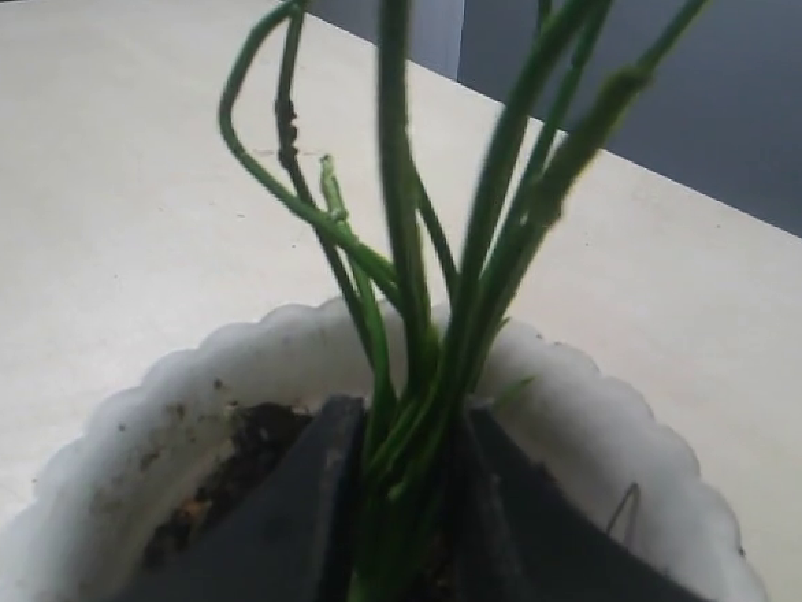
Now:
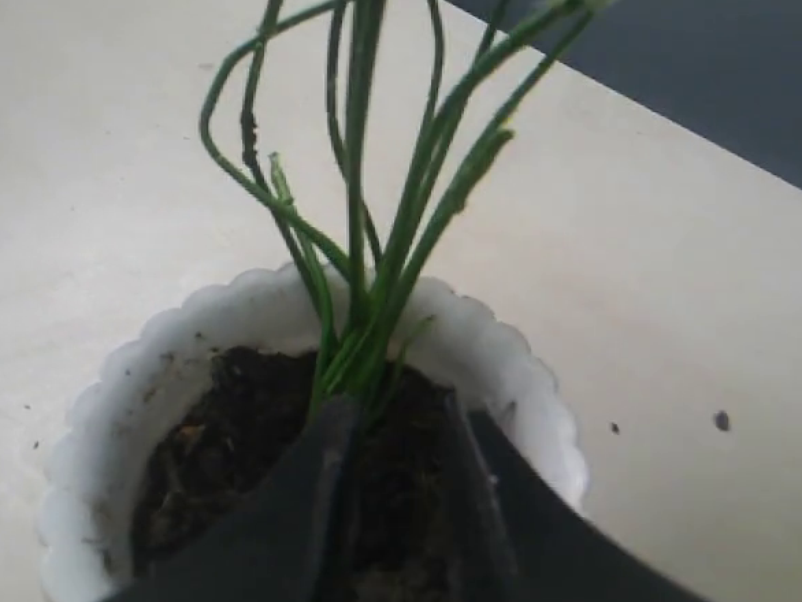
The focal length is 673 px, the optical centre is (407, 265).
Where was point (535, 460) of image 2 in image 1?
[676, 565]
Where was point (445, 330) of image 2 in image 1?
[544, 394]
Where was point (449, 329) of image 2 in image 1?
[546, 391]
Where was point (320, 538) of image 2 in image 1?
on the gripper
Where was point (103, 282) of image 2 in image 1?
[138, 350]
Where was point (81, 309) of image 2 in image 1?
[110, 377]
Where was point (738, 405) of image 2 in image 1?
out of view
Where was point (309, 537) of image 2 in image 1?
on the gripper
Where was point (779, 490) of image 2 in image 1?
out of view
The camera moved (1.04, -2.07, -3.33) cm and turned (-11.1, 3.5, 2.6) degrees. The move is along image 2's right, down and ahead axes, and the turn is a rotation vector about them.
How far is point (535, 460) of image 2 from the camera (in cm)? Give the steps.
Same point in image 1: (676, 565)
Lens distortion: small
Corrected for the turn = (676, 565) rotated by (11.1, -3.5, -2.6) degrees = (624, 405)
Shift in x = 624 − 535 = 89 px
Pixels from centre = 624 − 407 = 217 px
Depth = (focal length × move right − pixels from centre × move ahead) ÷ shift = (673 × 1.04 − 217 × (-3.33)) ÷ 89 = (699.92 − (-722.61)) ÷ 89 = 1422.53 ÷ 89 = 16.0 cm
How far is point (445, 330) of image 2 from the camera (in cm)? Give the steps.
Same point in image 1: (544, 394)
Lens distortion: small
Corrected for the turn = (544, 394) rotated by (11.1, -3.5, -2.6) degrees = (502, 256)
Shift in y = 256 − 330 = -74 px
Pixels from centre = 256 − 265 = -9 px
Depth = (focal length × move down − pixels from centre × move ahead) ÷ shift = (673 × (-2.07) − (-9) × (-3.33)) ÷ (-74) = (-1393.11 − 29.97) ÷ (-74) = -1423.08 ÷ (-74) = 19.2 cm
